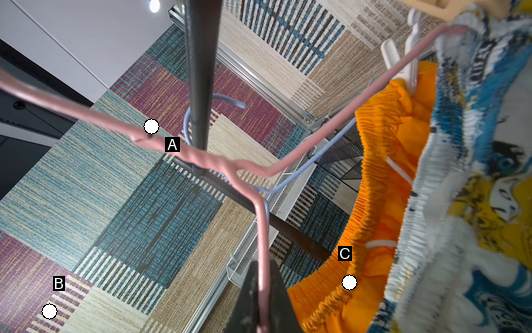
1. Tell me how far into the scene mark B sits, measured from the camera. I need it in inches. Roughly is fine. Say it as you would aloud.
seventeen inches
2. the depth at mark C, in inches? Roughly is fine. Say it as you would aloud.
six inches
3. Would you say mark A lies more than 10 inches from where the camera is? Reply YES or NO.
YES
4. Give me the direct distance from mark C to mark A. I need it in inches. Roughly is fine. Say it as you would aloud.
twenty-three inches
